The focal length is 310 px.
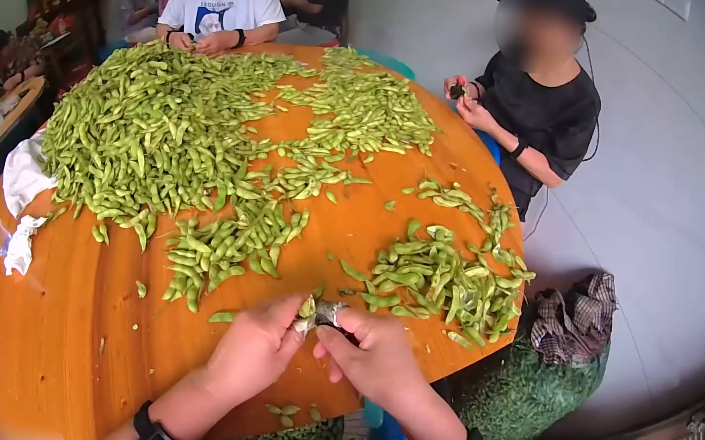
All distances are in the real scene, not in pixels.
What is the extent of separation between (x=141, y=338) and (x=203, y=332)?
0.09 m

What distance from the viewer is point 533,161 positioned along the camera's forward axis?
74.0cm

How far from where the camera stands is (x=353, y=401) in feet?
0.99

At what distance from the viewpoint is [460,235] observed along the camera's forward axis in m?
0.48

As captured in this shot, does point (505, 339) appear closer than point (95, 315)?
No

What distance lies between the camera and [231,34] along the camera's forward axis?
82.5 cm

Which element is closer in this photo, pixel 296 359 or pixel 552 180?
pixel 296 359

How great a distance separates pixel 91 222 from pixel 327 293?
41.3 cm

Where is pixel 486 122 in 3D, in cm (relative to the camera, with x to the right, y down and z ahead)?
(36.9, -26.7, 74.5)

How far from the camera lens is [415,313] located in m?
0.38

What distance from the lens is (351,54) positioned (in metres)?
0.90

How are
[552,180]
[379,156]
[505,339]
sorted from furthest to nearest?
1. [552,180]
2. [379,156]
3. [505,339]

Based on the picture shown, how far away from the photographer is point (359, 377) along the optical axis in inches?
9.30

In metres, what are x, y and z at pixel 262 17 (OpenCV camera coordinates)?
(-0.313, -0.776, 0.936)

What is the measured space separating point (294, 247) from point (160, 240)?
0.20m

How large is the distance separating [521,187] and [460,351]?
0.67 m

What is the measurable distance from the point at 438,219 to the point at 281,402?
1.193 ft

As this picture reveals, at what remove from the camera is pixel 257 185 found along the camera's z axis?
1.555ft

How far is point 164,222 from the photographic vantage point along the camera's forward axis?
1.320ft

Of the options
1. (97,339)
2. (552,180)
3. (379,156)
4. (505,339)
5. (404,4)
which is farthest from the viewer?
(404,4)

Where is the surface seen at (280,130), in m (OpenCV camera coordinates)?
(-0.146, -0.186, 0.599)

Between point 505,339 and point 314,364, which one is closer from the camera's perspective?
point 314,364

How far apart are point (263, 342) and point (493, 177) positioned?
1.900 ft
